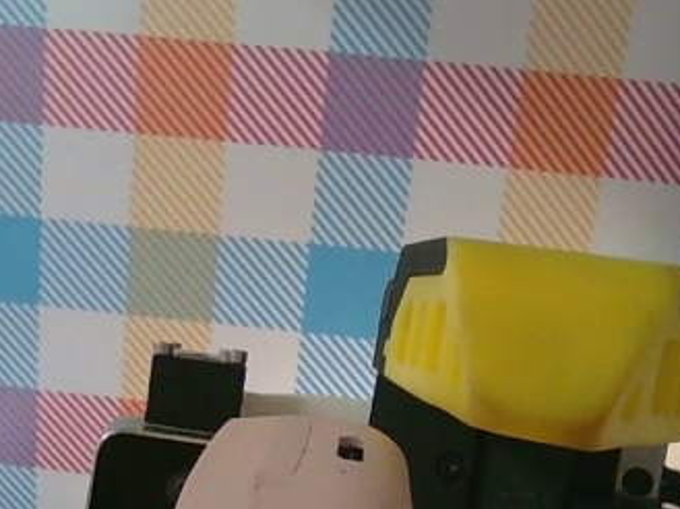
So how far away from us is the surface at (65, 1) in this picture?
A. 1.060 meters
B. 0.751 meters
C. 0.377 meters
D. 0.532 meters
B

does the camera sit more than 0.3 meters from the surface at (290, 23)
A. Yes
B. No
A

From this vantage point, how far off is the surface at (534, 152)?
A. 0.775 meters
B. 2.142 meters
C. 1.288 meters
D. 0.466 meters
A

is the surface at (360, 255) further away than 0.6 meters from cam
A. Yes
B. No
A

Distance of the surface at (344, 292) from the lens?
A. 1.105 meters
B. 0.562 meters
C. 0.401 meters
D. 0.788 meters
D

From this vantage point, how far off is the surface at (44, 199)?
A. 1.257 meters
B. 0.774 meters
B

